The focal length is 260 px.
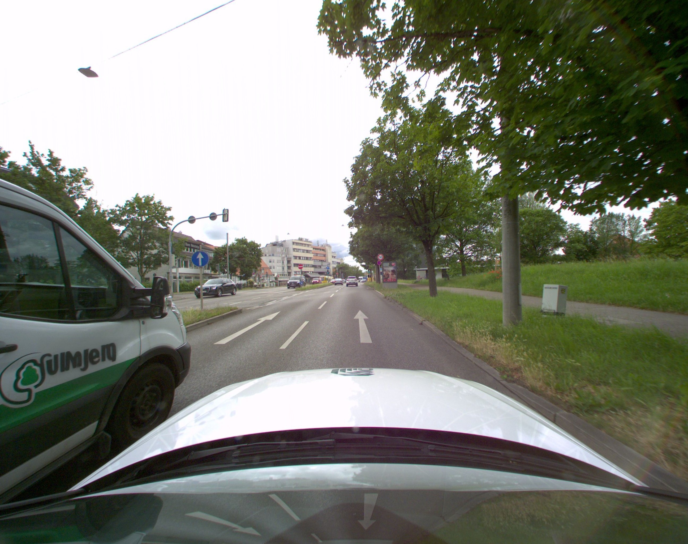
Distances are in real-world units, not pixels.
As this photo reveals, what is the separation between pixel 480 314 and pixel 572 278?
28.0 feet

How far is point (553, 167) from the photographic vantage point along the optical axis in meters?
2.85

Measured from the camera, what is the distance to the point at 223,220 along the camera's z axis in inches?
752

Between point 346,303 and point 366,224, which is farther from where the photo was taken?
point 366,224

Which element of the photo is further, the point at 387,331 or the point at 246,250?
the point at 246,250

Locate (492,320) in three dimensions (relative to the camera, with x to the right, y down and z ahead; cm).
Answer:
(358, 123, 642)

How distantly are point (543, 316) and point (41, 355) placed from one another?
7738 millimetres

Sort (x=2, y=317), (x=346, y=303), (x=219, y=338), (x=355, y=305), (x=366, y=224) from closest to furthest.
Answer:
(x=2, y=317)
(x=219, y=338)
(x=355, y=305)
(x=346, y=303)
(x=366, y=224)

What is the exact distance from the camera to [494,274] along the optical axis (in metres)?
17.4

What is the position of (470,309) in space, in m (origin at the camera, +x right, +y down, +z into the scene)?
(3.48, 1.10, 7.36)

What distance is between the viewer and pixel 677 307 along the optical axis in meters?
6.66

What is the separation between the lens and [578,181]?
9.69 feet

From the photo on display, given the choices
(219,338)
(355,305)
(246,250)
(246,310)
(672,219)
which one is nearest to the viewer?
(219,338)

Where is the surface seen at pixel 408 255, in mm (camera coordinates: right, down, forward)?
(17095, -4078, 73742)

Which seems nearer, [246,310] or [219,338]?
[219,338]

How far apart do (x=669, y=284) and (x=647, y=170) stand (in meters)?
7.84

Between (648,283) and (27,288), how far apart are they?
13.5 m

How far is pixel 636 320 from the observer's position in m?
4.73

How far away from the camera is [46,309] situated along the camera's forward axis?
5.33ft

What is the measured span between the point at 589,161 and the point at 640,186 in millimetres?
755

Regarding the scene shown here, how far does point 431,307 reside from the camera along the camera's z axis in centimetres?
854

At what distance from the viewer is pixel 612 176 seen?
277 cm

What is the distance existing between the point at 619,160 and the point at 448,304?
6.92 meters
